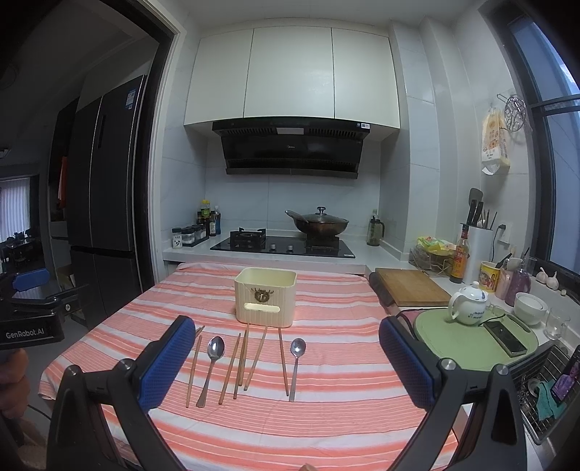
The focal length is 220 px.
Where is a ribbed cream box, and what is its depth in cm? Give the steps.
Location: (264, 291)
Edge pixels: (235, 294), (295, 299)
Size in pixels = sqrt((295 - 235)^2 + (299 - 294)^2) = 60 px
Physical size: about 15.9 cm
Distance from the camera = focal length * physical size / size in pixels = 220 * 15.9 / 60 = 58.3 cm
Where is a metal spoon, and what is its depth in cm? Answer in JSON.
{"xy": [216, 347], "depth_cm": 45.3}
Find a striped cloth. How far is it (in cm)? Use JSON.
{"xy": [353, 416], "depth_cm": 29.3}
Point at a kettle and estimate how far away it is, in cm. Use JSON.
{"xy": [466, 306], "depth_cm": 40.6}
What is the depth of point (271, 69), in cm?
96.5
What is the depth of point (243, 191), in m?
1.525
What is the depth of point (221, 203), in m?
1.557
